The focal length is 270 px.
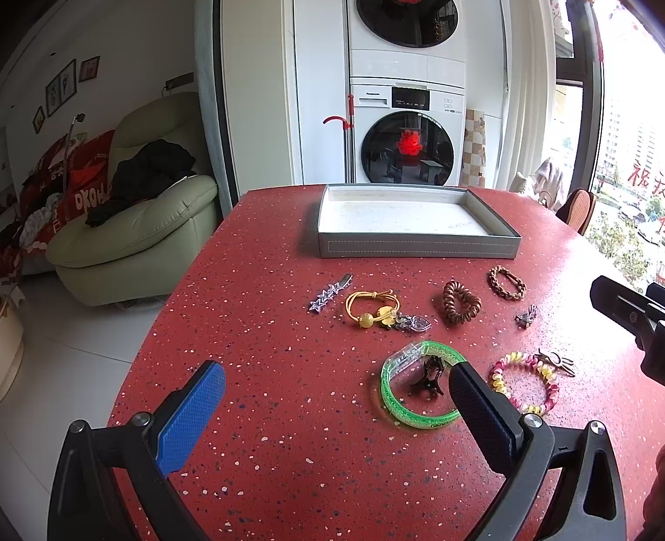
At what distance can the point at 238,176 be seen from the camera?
108.4 cm

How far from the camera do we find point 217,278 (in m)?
0.326

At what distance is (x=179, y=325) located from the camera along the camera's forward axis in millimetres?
258

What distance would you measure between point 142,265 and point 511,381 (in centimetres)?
118.4

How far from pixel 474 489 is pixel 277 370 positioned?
18.1 centimetres

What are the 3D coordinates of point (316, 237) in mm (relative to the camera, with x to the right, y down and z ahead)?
(-24, -49, 395)

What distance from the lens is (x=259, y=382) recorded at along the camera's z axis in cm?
20.0

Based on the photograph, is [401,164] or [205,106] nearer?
[205,106]

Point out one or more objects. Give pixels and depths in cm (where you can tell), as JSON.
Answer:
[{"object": "pale green sofa", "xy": [139, 232], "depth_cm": 82.0}, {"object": "silver charm", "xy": [412, 324], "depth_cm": 23.7}, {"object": "red speckled table", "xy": [255, 487], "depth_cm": 12.7}, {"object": "star hair clip", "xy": [329, 293], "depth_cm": 27.7}, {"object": "yellow bead hair tie", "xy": [371, 308]}, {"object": "green bangle", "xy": [386, 394]}]

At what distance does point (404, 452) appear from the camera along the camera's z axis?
0.146 metres

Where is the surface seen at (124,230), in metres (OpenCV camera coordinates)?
(-0.827, -0.171, 0.817)

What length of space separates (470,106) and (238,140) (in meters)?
1.270

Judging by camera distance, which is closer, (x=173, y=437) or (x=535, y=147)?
(x=173, y=437)

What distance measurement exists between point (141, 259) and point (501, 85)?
2099 millimetres

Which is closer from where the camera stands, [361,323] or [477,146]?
[361,323]

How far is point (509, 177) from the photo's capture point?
1.117 m

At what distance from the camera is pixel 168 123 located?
1.138m

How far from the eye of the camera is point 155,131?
1.129 metres
